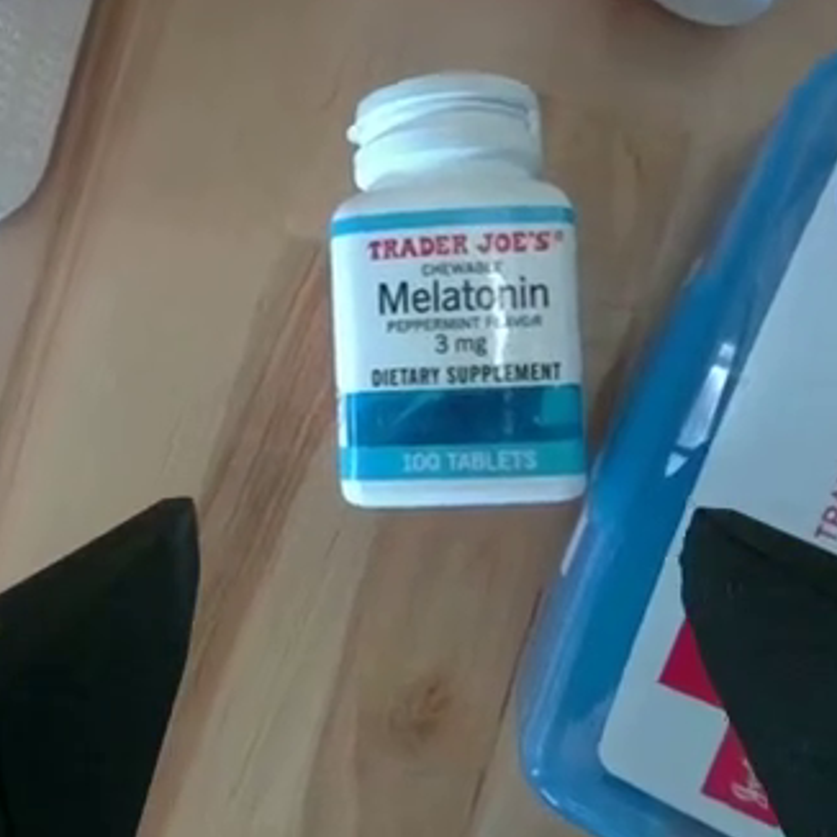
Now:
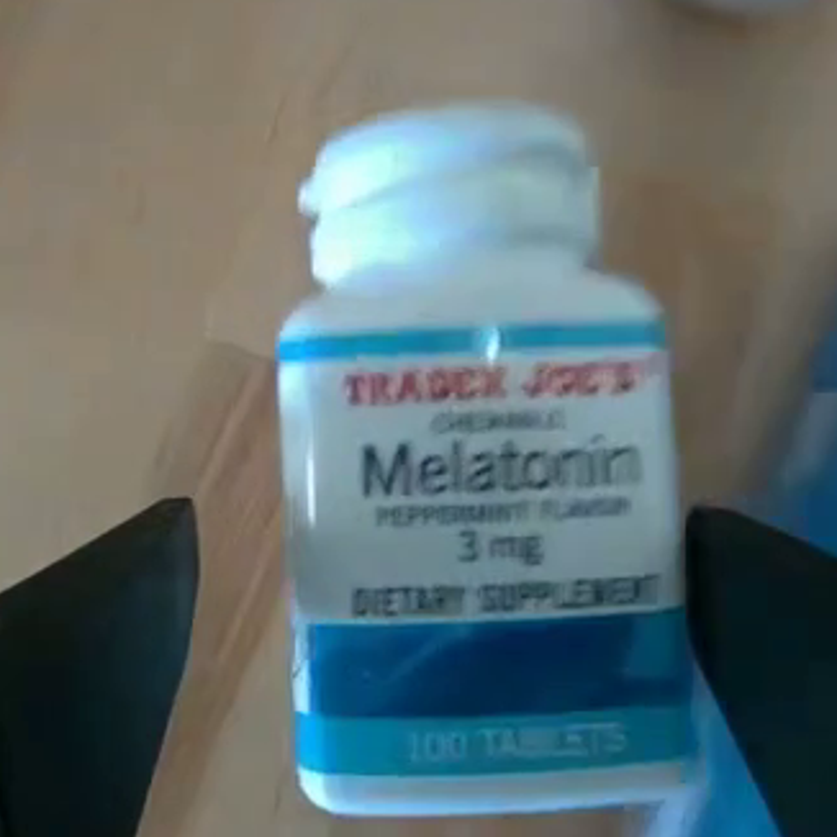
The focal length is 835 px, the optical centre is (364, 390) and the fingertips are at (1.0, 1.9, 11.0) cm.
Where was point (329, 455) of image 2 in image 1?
[359, 290]
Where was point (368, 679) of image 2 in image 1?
[380, 423]
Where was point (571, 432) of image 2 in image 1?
[507, 275]
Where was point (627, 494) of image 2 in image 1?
[541, 312]
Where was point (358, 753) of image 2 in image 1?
[374, 466]
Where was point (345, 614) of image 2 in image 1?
[367, 385]
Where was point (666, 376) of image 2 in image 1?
[572, 240]
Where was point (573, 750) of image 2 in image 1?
[504, 466]
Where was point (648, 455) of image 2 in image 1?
[554, 289]
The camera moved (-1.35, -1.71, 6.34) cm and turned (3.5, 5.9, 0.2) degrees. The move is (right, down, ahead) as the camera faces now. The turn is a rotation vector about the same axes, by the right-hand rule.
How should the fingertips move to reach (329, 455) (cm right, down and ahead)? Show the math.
Same point in image 1: (359, 290)
Lens distortion: small
Without the rotation = (359, 290) rotated by (-3.5, -5.9, -0.2) degrees = (273, 341)
Disparity in y = 341 - 455 = -114 px
Pixels from centre = 341 - 390 = -49 px
Depth = (focal length × move down - pixels from centre × move ahead) / disparity = (835 × (-1.71) - (-49) × 6.34) / (-114) = (-1427.85 - (-310.66)) / (-114) = -1117.19 / (-114) = 9.8 cm
Right of the camera = (x - centre x) × depth / focal length = (329 - 364) × 9.8 / 835 = -0.4 cm
Down from the camera = (y - centre y) × depth / focal length = (455 - 390) × 9.8 / 835 = 0.8 cm
Offset = (right, down, depth) - fingertips = (-0.4, 0.8, 9.8) - (1.0, 1.9, 11.0) = (-1.4, -1.1, -1.2) cm
Would the fingertips close on that exact spot? maybe
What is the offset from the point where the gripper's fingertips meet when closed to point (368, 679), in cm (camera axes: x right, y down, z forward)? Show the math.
Same point in image 1: (380, 423)
Lens distortion: small
Without the rotation = (380, 423) rotated by (-3.5, -5.9, -0.2) degrees = (294, 475)
Disparity in y = 475 - 679 = -204 px
Pixels from centre = 475 - 390 = 85 px
Depth = (focal length × move down - pixels from centre × move ahead) / disparity = (835 × (-1.71) - 85 × 6.34) / (-204) = (-1427.85 - 538.9) / (-204) = -1966.75 / (-204) = 9.6 cm
Right of the camera = (x - centre x) × depth / focal length = (368 - 364) × 9.6 / 835 = 0.0 cm
Down from the camera = (y - centre y) × depth / focal length = (679 - 390) × 9.6 / 835 = 3.3 cm
Offset = (right, down, depth) - fingertips = (0.0, 3.3, 9.6) - (1.0, 1.9, 11.0) = (-1.0, 1.4, -1.4) cm
Would the fingertips close on that exact spot? yes
